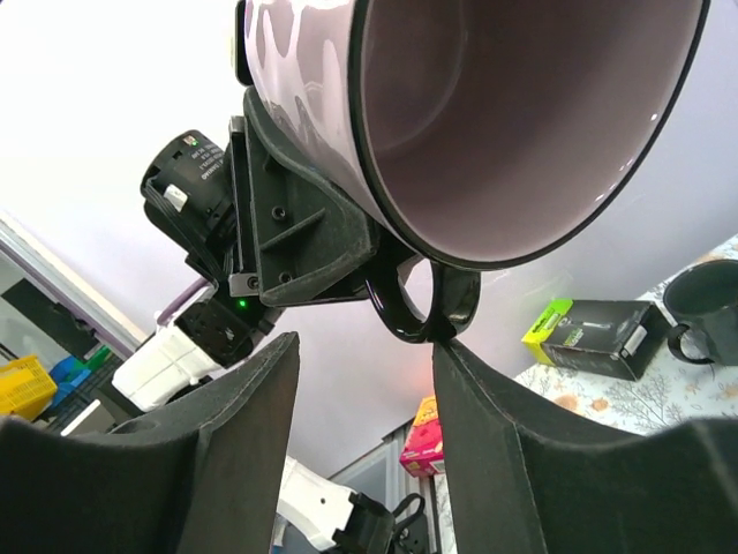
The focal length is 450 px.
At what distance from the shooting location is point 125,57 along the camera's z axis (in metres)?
0.66

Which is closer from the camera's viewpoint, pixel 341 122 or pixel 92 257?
pixel 341 122

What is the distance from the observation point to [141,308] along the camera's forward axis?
32.14 inches

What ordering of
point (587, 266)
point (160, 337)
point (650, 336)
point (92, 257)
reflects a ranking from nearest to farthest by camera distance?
point (160, 337) < point (650, 336) < point (587, 266) < point (92, 257)

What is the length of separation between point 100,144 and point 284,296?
0.69m

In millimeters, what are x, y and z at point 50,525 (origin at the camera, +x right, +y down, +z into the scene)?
(-28, 21, 39)

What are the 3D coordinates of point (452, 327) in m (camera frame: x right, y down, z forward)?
(0.023, 0.012, 0.125)

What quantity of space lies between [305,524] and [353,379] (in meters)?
0.34

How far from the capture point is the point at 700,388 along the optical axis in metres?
0.51

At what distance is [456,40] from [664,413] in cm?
53.7

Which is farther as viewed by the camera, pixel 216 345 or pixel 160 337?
pixel 160 337

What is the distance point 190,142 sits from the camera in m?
0.27

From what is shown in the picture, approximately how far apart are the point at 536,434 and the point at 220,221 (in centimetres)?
24.8

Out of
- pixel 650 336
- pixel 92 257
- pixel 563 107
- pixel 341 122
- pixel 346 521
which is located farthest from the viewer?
pixel 92 257

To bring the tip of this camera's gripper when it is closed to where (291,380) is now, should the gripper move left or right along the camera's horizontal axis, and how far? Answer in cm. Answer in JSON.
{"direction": "left", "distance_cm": 2.2}

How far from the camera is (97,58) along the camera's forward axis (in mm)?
667

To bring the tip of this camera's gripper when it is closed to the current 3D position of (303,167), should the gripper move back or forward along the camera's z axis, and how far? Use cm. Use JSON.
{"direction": "forward", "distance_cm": 2.1}

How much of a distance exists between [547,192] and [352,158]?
0.229 feet

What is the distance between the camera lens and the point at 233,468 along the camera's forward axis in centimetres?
7.9

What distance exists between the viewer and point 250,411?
0.291ft

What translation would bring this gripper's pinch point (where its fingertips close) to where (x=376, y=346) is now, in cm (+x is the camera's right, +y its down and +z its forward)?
(1.4, 9.7, 66.4)

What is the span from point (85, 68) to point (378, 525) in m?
0.77

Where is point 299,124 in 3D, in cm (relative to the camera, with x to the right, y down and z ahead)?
(-1.7, -3.7, 10.7)

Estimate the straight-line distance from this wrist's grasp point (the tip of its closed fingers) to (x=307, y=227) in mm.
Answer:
53

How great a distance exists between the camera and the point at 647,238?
2.357ft

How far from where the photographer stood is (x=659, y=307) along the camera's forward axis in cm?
64.6

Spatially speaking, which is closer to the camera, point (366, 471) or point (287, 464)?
point (287, 464)
